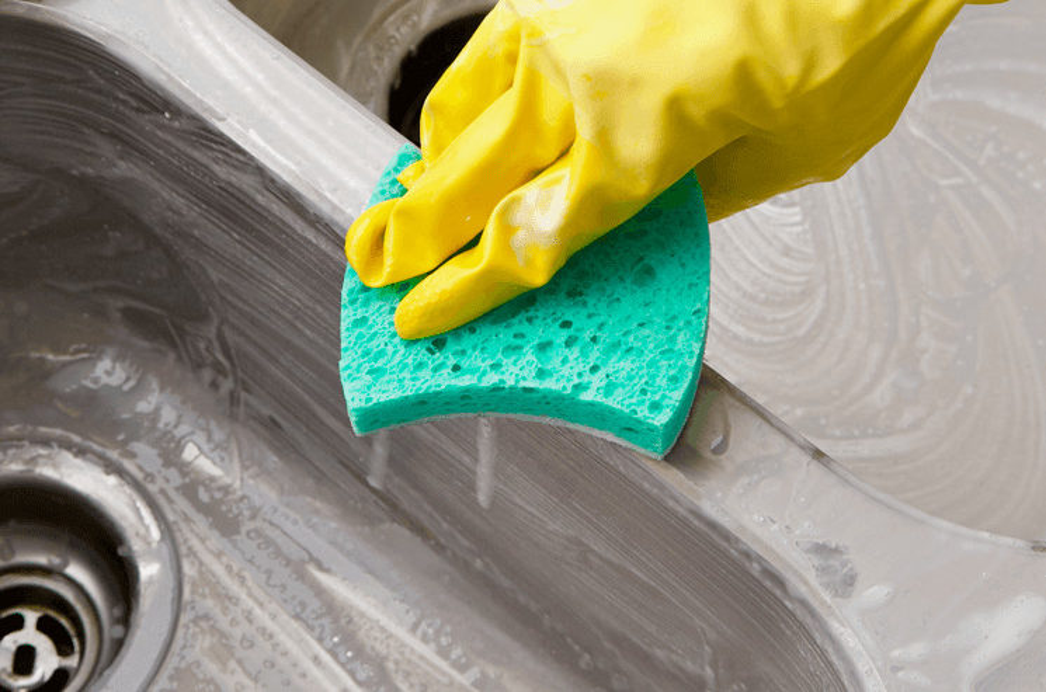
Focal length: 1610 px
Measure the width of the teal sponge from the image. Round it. Something like 9 centimeters.
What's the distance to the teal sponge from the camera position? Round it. I'd say 39 centimeters.
